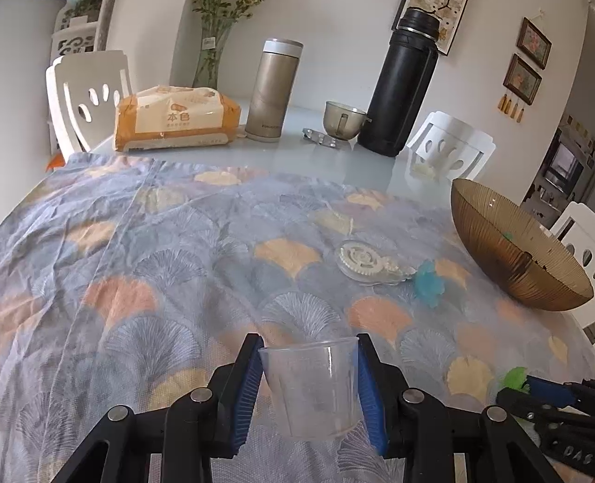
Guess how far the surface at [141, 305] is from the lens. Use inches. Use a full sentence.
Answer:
The surface at [141, 305] sits 6.3 inches from the camera.
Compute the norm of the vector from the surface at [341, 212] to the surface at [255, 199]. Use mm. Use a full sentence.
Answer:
A straight line from the surface at [341, 212] to the surface at [255, 199] would be 100 millimeters long.
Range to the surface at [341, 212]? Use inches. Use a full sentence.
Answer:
The z-distance from the camera to the surface at [341, 212] is 13.0 inches.
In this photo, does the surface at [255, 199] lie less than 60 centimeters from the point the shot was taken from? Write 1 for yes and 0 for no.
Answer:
1
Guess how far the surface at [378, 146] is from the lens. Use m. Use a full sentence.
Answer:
Measured from the camera, the surface at [378, 146] is 0.644 meters away.
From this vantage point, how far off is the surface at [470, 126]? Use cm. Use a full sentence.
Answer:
Seen from the camera, the surface at [470, 126] lies at a depth of 74.7 centimeters.
